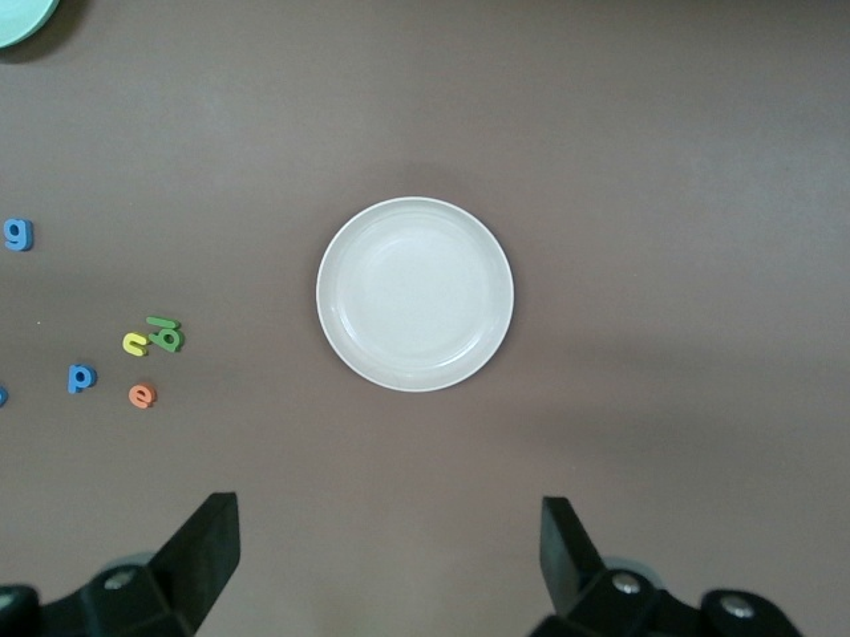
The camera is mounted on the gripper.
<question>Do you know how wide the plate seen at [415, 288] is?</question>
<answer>199 millimeters.</answer>
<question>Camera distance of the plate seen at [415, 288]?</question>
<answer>536 millimeters.</answer>
